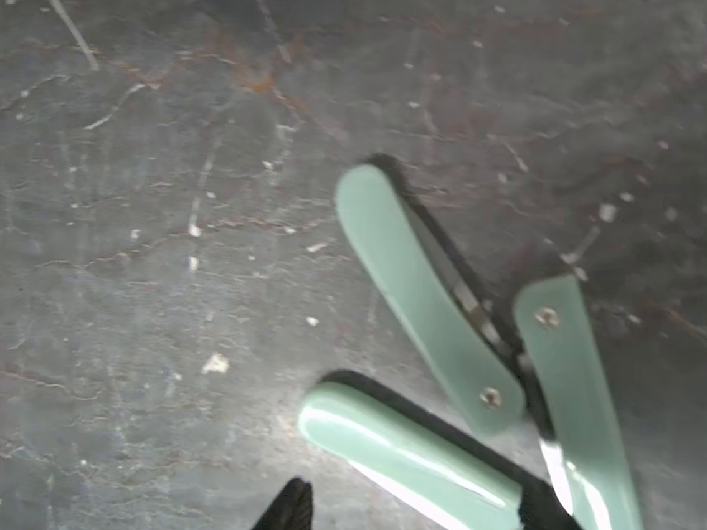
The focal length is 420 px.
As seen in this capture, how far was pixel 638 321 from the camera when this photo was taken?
12.2 cm

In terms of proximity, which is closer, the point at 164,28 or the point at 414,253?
the point at 414,253

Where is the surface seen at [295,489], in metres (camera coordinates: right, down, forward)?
(-0.011, 0.044, 0.093)

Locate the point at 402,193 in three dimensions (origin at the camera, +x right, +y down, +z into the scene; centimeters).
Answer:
(1.8, -2.4, 14.9)

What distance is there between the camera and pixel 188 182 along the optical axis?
0.18 metres

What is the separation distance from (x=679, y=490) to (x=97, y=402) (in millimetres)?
224

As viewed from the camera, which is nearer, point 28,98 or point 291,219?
point 291,219

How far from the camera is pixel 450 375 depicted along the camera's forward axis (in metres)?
0.14

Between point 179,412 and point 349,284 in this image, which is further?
point 179,412

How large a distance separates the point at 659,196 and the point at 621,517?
9.5 centimetres

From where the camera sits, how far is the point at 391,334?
152 millimetres

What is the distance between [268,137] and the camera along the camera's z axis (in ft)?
0.55

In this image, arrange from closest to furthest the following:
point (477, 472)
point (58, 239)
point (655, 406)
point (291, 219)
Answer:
point (655, 406), point (477, 472), point (291, 219), point (58, 239)

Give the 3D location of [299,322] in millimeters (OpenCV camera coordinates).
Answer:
(-19, 20, 164)

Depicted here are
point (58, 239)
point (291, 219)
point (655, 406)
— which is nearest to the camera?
point (655, 406)

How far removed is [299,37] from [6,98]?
0.14m

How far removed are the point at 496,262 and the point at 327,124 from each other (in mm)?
77

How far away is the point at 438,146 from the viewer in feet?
0.47

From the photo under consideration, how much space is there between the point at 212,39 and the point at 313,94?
4.8 cm

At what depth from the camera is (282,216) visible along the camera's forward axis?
6.52 inches

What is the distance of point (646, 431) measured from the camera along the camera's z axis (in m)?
0.12

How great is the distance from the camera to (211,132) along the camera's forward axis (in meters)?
0.17

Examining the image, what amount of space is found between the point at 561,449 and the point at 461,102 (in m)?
0.11
